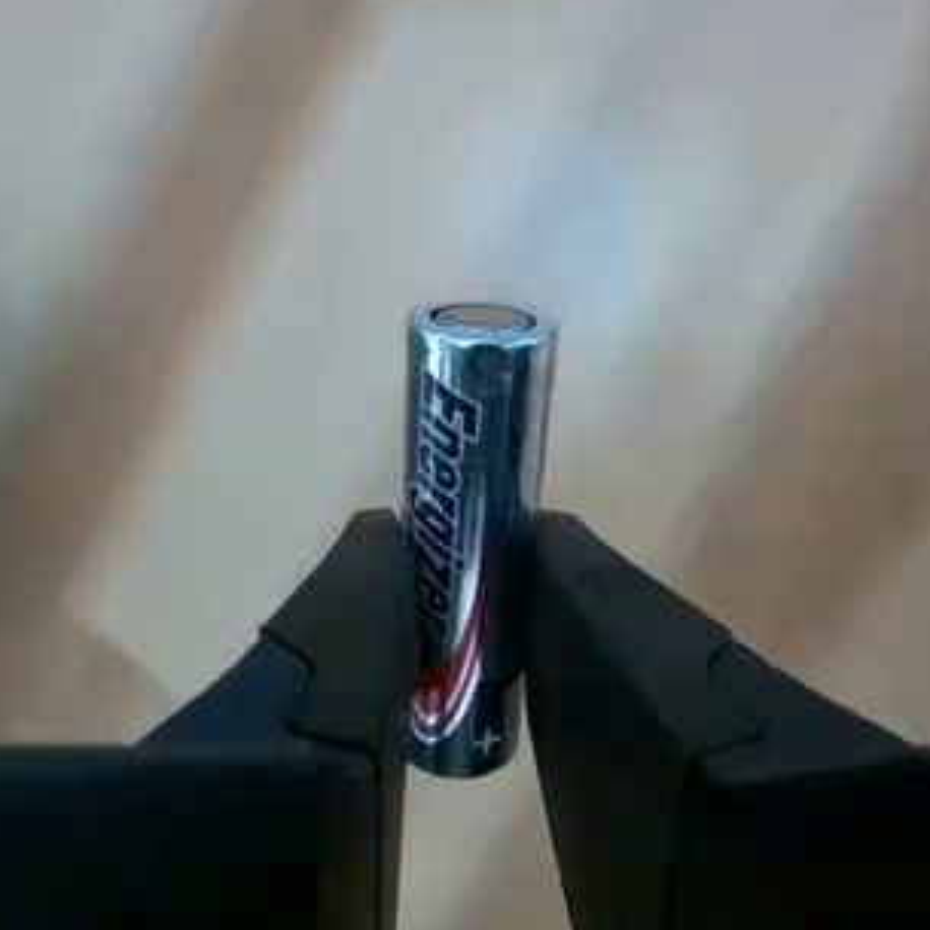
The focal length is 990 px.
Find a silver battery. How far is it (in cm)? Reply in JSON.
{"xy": [477, 525], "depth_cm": 9.3}
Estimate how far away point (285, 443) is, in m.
0.195
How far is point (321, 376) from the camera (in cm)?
19.2
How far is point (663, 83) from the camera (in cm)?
16.9
